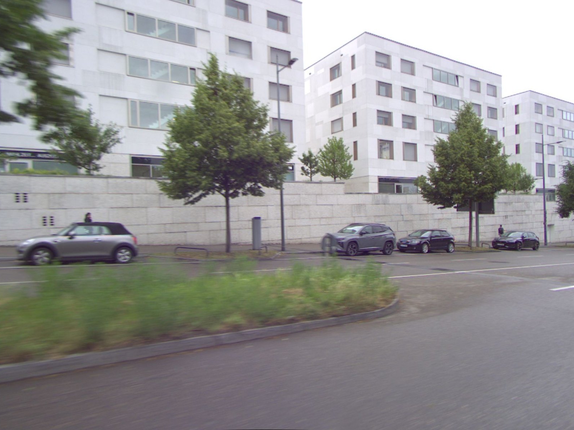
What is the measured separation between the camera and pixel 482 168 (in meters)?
24.0

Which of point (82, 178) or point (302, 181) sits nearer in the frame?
point (82, 178)

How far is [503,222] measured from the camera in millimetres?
41337

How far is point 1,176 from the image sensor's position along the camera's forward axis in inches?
633

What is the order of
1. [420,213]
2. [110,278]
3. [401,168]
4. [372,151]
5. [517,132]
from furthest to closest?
1. [517,132]
2. [401,168]
3. [372,151]
4. [420,213]
5. [110,278]

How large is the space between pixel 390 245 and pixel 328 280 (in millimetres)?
14123

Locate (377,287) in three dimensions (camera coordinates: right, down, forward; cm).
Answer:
(158, 122, 628)

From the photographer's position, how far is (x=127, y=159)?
23.7 meters

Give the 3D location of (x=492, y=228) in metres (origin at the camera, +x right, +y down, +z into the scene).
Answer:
(22.57, 1.47, 40.19)

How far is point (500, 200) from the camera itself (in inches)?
1617

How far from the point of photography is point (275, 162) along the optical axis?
604 inches

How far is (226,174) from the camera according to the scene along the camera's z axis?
17.7 metres

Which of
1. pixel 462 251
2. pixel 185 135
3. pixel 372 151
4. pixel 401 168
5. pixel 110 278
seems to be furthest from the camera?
pixel 401 168

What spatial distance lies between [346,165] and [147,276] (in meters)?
29.3

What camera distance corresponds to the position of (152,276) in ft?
18.8

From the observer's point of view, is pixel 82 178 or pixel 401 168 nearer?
pixel 82 178

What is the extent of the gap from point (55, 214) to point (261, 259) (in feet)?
36.6

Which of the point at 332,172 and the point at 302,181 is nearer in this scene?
the point at 302,181

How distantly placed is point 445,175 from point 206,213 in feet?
55.4

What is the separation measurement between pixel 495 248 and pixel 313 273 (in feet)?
84.6

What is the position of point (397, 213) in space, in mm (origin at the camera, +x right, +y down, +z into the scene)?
(9639, -137, 31573)

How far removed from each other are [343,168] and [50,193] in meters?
23.9

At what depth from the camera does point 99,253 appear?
12.0 meters
